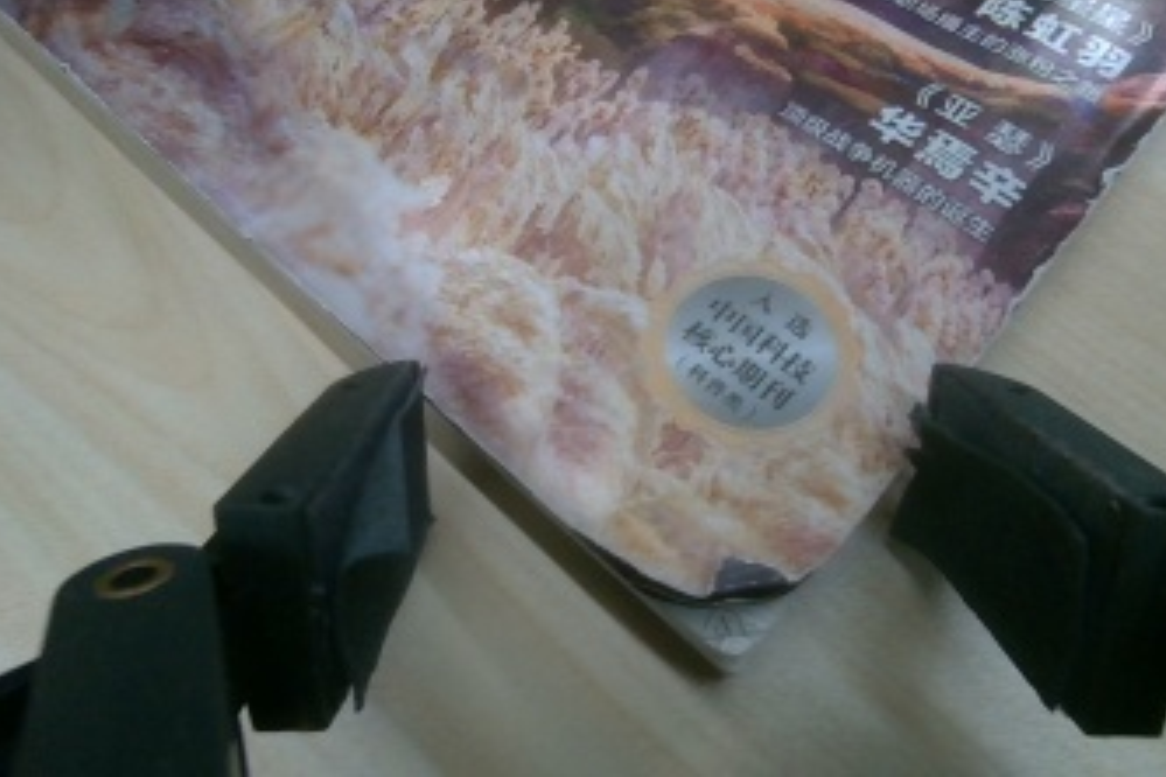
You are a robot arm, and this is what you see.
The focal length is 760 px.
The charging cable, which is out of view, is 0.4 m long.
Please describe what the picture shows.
A worn magazine with Chinese text and a pinkish, painterly cover lies on a light wood-grain surface, with two black gripper fingers in the foreground.
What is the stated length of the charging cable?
The charging cable is 0.4 m long.
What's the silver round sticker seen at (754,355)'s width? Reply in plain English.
2.7 centimeters
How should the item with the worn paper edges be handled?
Gently, to avoid further tearing.
